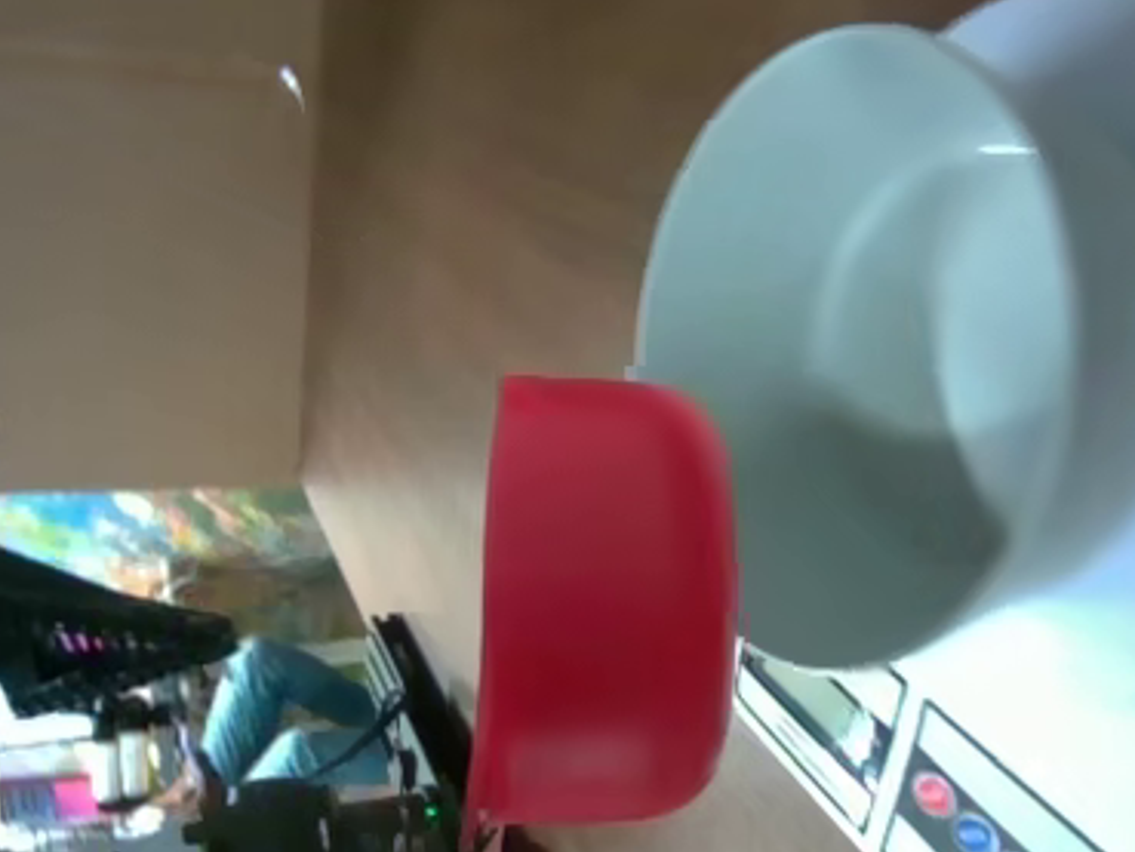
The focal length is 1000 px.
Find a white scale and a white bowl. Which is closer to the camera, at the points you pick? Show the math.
White scale: pixel (1075, 770), depth ≈ 21.2 cm
White bowl: pixel (862, 290), depth ≈ 23.6 cm
Comparison: 21.2 < 23.6
Closer to the camera: white scale
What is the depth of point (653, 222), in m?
0.398
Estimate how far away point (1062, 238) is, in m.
0.140
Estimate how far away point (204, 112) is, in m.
0.868
